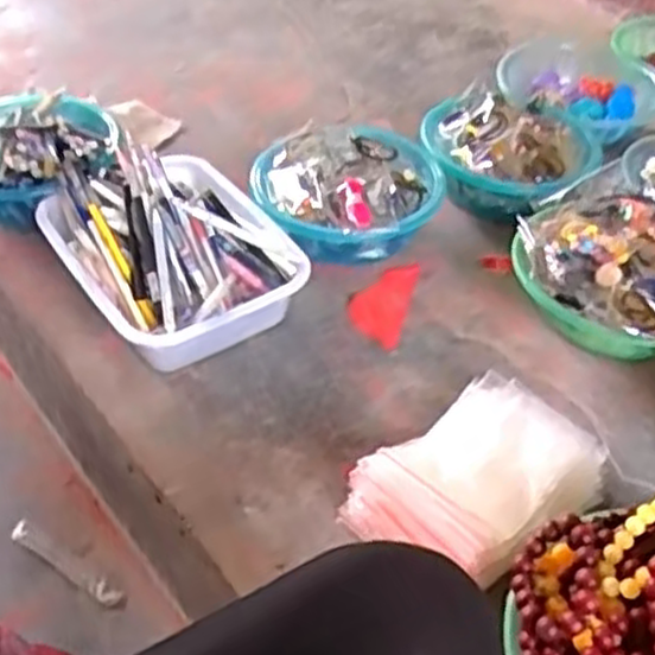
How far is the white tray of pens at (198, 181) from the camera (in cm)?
97.7
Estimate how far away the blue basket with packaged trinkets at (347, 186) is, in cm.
106.7
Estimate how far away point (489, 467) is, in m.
0.749
